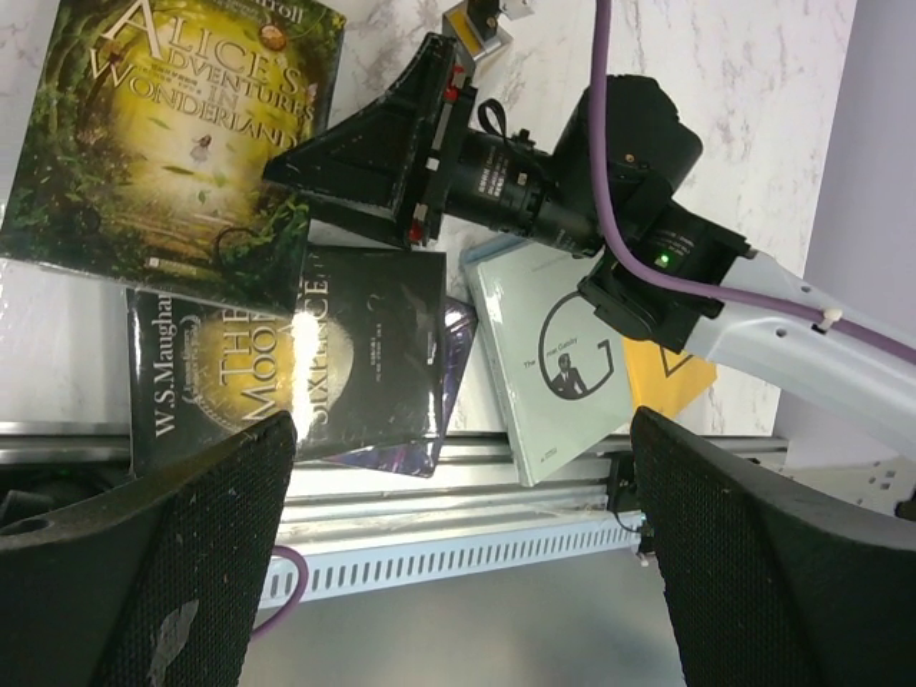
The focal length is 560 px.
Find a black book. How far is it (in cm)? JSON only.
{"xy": [354, 365], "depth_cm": 40.3}
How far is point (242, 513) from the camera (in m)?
0.113
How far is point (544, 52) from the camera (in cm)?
50.5
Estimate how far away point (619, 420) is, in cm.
58.2
